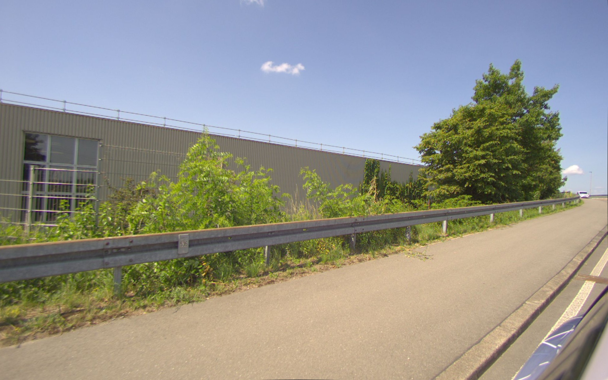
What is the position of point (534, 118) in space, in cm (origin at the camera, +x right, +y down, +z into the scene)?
(1609, -447, 2156)

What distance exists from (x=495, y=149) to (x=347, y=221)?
16.8 meters

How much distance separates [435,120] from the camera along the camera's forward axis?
19507 mm

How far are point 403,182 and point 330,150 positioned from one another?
12493mm

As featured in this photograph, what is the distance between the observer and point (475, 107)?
18.2m

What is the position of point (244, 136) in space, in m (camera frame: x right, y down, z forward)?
(-4.90, -4.24, 27.71)

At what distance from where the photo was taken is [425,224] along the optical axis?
28.4 feet

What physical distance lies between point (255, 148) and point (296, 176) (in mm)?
5012

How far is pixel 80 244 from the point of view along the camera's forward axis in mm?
4318

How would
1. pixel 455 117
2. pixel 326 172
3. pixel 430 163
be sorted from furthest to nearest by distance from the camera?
pixel 326 172, pixel 430 163, pixel 455 117

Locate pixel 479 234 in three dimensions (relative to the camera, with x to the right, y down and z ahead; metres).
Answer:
(5.02, 1.30, 8.77)

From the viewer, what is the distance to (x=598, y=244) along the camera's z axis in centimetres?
814

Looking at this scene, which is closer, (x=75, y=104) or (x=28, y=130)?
(x=28, y=130)

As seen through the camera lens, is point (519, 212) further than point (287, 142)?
No

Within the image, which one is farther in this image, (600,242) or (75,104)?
(75,104)

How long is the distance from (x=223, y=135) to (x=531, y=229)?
22.2 m

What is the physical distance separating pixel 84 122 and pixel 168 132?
5.35 m

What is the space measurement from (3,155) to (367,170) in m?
30.9

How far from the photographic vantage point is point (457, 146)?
1815cm

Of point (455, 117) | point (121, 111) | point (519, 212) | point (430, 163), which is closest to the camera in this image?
point (519, 212)

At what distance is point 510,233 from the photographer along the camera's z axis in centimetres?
913

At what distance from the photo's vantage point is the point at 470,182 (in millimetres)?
17359

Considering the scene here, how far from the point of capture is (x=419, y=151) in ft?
70.3
